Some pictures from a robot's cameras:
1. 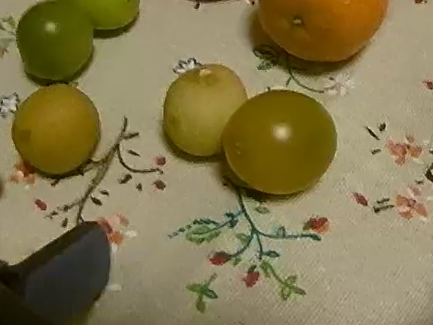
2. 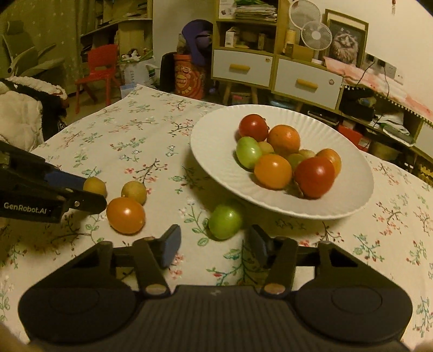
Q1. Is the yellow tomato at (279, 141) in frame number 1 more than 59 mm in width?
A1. no

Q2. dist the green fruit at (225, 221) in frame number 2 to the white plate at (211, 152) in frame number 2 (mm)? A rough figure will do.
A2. Approximately 78 mm.

